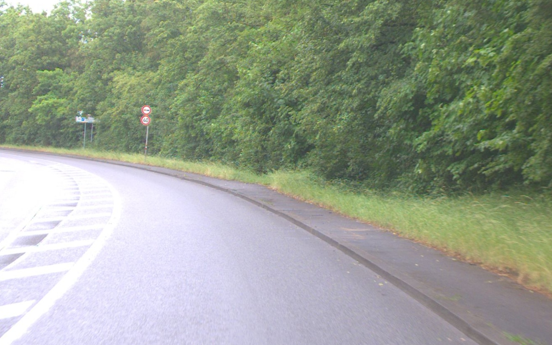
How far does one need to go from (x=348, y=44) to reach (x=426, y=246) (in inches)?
744

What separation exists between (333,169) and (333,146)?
99 centimetres

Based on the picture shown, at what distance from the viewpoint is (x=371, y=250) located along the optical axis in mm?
20184

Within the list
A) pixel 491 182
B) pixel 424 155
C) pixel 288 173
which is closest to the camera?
pixel 491 182

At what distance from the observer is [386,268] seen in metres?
17.8

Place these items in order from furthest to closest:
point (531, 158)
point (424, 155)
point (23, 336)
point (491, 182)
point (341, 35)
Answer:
point (341, 35) > point (424, 155) > point (491, 182) > point (531, 158) > point (23, 336)

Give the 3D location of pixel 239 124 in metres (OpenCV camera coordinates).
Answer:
(-1.77, -2.28, 69.07)

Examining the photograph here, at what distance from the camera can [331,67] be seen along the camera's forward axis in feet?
134

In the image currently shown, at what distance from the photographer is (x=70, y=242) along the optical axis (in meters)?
22.1

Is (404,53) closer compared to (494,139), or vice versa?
(494,139)

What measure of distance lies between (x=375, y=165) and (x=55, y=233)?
20637mm

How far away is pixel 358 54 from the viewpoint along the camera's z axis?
38.9 metres

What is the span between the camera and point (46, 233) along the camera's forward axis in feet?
80.2

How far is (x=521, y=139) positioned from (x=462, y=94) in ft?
22.0

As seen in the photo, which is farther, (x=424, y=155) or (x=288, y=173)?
(x=288, y=173)

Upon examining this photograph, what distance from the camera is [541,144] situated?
2877 centimetres

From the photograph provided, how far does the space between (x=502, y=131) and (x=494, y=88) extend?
958 mm

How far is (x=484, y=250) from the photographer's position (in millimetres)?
18745

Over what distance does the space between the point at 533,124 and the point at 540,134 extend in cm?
239

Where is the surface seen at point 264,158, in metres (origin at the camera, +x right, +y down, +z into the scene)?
(-0.51, -0.62, 64.53)

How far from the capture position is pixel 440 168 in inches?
1395

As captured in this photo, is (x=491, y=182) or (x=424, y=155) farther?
(x=424, y=155)

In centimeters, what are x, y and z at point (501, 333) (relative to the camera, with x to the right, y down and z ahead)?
(178, 127, 1134)
